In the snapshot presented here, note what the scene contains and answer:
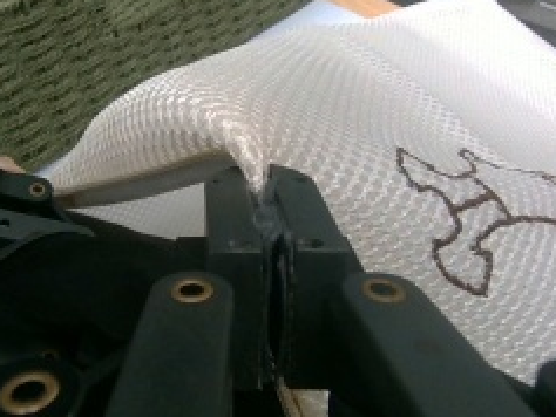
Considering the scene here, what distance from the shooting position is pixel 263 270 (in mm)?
83

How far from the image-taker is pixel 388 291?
76 millimetres

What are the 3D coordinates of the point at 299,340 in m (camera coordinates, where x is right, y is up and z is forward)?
(0.003, -0.021, 0.082)

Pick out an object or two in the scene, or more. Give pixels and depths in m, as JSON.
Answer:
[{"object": "bag", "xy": [69, 5], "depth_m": 0.287}]

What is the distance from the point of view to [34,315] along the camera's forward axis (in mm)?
128

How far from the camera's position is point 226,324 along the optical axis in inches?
2.57

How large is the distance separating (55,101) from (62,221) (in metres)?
0.19

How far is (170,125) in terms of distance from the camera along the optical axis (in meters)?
0.14

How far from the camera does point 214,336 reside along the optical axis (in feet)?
0.21

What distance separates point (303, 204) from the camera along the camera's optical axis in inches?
3.73

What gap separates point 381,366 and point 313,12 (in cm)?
43.6

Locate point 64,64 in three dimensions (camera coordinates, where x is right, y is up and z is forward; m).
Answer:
(-0.136, 0.092, 0.306)

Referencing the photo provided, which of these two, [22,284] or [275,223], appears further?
[22,284]

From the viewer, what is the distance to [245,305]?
0.08 m

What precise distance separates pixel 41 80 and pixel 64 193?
164 millimetres

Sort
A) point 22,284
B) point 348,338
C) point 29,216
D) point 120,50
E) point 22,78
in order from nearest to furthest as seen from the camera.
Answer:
1. point 348,338
2. point 22,284
3. point 29,216
4. point 22,78
5. point 120,50

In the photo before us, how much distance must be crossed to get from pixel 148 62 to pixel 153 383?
0.34 meters

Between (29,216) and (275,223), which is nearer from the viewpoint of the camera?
(275,223)
